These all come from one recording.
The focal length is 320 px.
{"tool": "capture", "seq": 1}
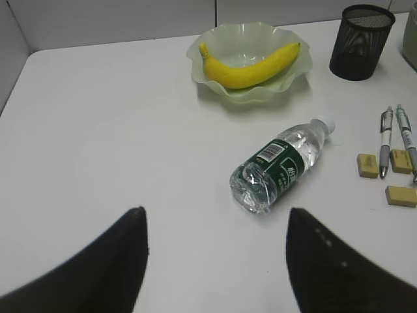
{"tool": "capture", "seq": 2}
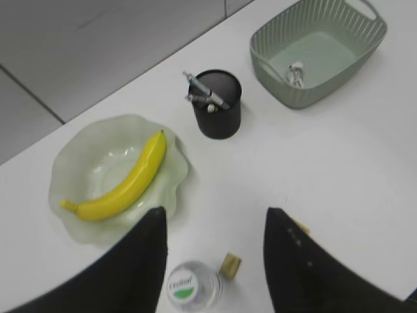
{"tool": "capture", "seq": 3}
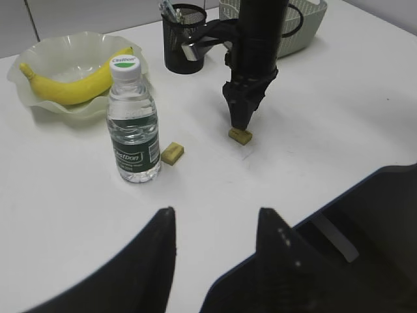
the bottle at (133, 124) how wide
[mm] Best guess: 57 mm.
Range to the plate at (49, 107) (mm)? The plate at (49, 107) sits about 480 mm away.
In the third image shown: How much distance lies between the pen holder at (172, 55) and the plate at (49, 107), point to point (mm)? Estimated: 233 mm.
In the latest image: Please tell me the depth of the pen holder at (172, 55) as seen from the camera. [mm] I'd estimate 594 mm.
